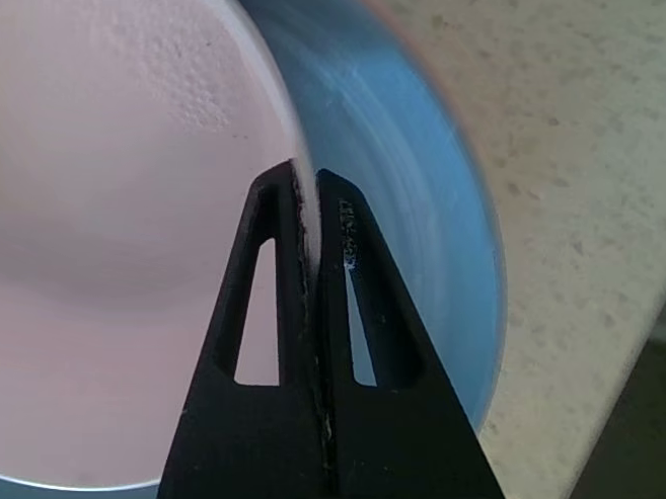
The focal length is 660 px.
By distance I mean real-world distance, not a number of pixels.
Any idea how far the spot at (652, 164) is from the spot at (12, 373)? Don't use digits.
Seven inches.

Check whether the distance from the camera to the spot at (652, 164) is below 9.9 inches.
Yes.

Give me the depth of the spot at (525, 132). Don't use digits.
Seven inches.

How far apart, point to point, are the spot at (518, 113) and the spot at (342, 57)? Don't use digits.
Two inches.

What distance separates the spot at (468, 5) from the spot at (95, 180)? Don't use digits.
Four inches.

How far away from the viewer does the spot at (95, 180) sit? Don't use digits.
Seven inches.

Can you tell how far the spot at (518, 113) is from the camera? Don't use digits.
Seven inches.

